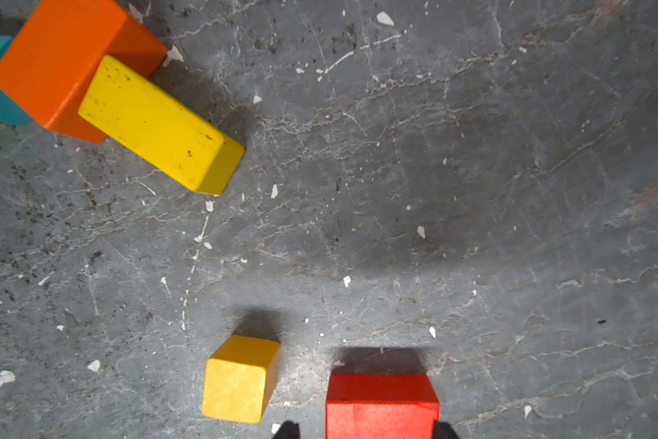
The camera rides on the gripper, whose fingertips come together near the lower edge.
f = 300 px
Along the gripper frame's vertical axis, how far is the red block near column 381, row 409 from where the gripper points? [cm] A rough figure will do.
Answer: Down: 5 centimeters
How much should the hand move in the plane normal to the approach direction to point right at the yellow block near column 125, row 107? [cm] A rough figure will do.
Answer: Left: 11 centimeters, then up: 9 centimeters
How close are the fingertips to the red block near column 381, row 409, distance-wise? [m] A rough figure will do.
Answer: 0.07 meters
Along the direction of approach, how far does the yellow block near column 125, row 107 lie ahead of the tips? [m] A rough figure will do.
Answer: 0.08 meters
